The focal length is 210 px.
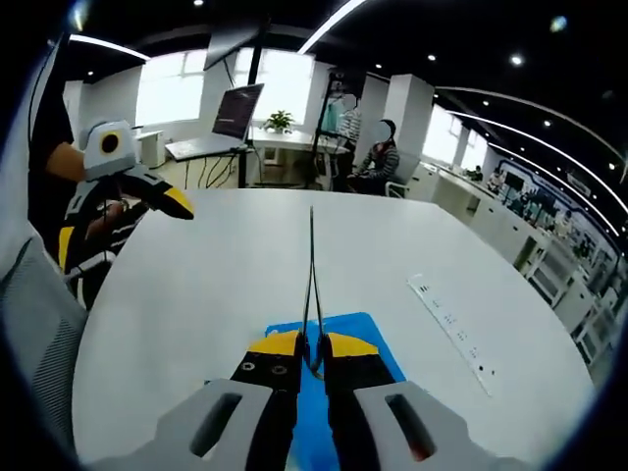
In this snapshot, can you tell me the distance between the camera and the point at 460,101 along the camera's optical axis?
3046mm

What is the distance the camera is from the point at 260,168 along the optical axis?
99.39 inches

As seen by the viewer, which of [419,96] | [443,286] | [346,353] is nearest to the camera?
[346,353]

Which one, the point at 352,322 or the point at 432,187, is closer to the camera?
the point at 352,322

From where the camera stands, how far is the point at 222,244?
1.205 ft

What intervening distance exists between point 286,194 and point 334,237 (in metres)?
0.254

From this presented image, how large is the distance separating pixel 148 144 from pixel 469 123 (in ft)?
25.892

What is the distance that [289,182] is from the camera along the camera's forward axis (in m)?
2.828

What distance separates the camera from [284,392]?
0.057m

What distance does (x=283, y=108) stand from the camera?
3559 mm

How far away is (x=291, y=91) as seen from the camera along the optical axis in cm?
340.5

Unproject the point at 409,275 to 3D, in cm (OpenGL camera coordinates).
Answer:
(19.4, -7.3, -39.1)

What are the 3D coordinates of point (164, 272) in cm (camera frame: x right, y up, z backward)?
(-25.0, -5.4, -27.4)

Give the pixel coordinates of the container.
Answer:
(345, 322)

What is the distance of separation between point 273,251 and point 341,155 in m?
2.200

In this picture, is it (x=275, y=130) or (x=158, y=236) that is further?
(x=275, y=130)

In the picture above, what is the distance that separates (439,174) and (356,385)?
10.366 feet

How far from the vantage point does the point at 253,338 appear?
0.227 meters

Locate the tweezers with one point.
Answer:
(312, 285)
